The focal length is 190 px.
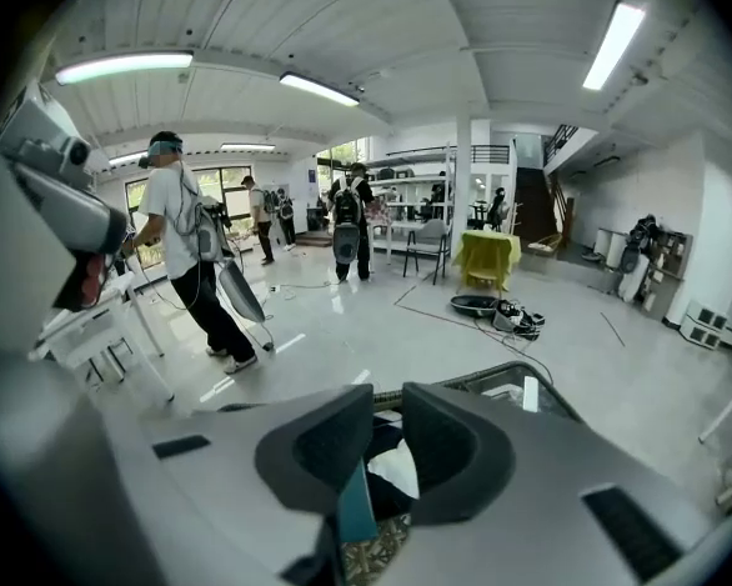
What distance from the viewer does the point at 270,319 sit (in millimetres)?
1764

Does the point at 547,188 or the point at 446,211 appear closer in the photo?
the point at 446,211

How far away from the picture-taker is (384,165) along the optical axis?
3.32 meters

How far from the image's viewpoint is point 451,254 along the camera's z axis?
3.33 m

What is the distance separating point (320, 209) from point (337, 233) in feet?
16.08

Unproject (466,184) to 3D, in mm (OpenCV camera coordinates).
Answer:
(1718, -1900, 2732)

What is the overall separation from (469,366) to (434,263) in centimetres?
228.5

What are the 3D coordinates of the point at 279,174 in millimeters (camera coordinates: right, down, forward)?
(-2720, -3609, 5007)

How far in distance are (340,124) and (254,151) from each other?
9.863 feet

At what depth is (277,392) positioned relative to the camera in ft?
3.34

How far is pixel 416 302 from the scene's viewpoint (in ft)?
6.18

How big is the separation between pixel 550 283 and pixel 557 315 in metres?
1.11

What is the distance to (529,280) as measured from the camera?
220.3cm

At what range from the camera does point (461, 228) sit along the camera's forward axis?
3.07 meters

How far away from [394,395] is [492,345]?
1305 mm

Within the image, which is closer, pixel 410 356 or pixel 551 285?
pixel 410 356

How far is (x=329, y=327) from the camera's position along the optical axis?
1603mm

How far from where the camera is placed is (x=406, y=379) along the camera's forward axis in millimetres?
1057

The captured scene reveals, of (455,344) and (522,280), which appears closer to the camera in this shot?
(455,344)

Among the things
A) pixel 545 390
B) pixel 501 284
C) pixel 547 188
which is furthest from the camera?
pixel 547 188

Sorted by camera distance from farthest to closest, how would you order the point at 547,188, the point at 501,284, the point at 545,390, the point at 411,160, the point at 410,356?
the point at 547,188 → the point at 411,160 → the point at 501,284 → the point at 410,356 → the point at 545,390

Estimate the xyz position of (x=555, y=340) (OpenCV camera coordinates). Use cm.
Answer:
(155.3, 40.6, 110.5)

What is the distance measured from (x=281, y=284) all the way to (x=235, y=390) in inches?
69.47
